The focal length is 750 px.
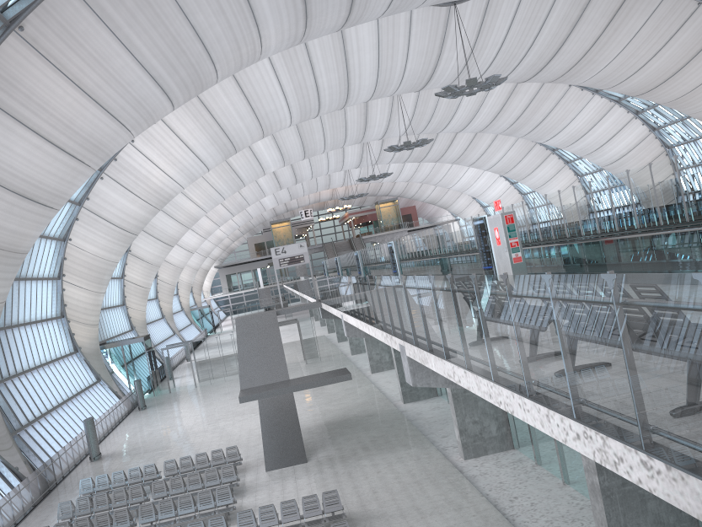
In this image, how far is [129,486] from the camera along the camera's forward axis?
82.1ft

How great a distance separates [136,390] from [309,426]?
17.7 metres

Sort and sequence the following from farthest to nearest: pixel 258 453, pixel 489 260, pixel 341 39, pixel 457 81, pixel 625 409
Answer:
1. pixel 457 81
2. pixel 341 39
3. pixel 258 453
4. pixel 489 260
5. pixel 625 409

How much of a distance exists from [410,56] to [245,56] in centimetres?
1732

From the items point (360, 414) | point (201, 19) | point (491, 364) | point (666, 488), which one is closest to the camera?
point (666, 488)

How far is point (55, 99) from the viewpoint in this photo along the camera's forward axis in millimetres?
24646

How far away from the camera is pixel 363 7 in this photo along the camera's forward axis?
30.2 meters

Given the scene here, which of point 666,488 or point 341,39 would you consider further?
point 341,39

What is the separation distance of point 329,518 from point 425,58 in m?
33.3

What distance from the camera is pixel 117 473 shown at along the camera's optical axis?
83.6 ft

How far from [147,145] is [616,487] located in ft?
114

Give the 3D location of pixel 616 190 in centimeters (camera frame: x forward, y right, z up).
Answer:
(1715, 607, 168)

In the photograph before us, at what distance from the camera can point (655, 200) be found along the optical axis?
15592 millimetres

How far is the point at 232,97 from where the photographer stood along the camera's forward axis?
42.1 metres

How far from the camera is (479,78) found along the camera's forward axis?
50.2m

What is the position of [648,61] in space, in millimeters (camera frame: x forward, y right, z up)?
(47712, 18964, 12899)

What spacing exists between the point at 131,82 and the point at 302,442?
14.1 m

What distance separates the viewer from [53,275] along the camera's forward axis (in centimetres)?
4143

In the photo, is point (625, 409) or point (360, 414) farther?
point (360, 414)

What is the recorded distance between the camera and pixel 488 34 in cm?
4435

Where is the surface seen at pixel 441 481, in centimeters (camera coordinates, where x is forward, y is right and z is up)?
(2061, 247, -596)

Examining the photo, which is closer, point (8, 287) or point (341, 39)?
point (8, 287)

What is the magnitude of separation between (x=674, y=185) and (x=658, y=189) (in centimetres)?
60
